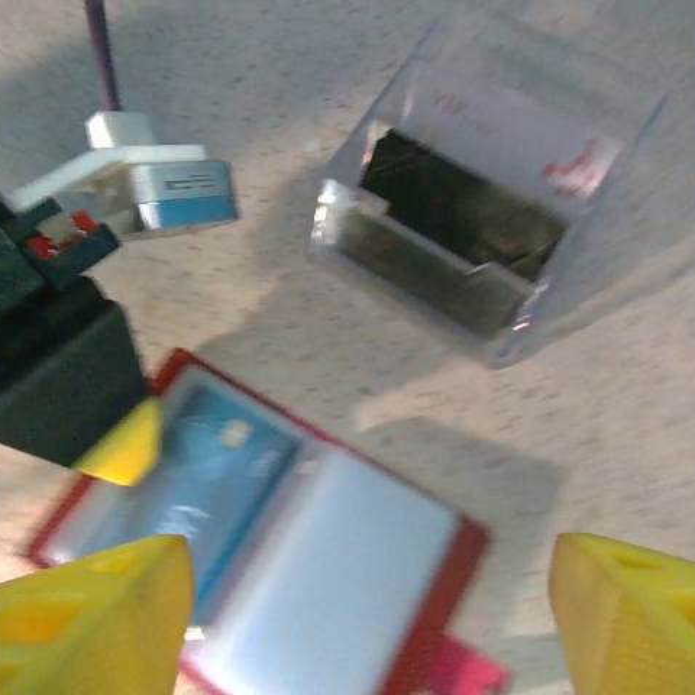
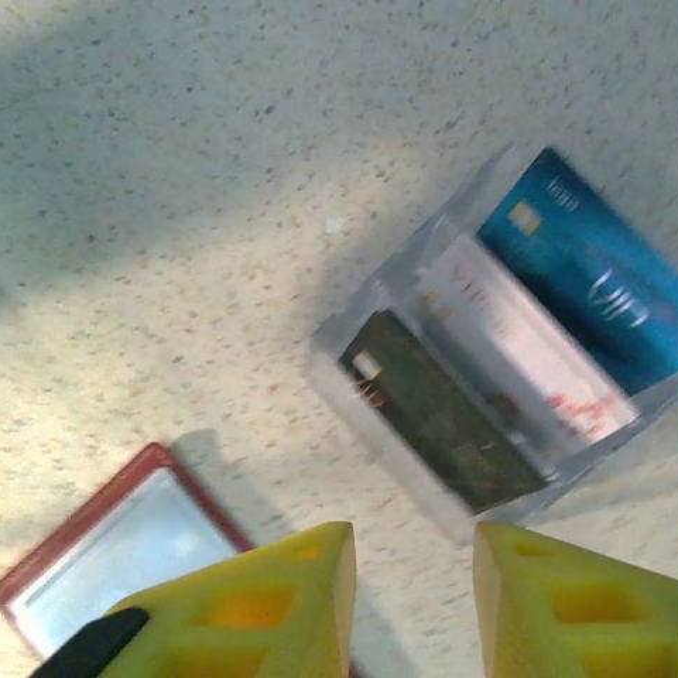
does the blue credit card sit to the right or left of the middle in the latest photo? Right.
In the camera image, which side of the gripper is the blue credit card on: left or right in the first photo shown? Left.
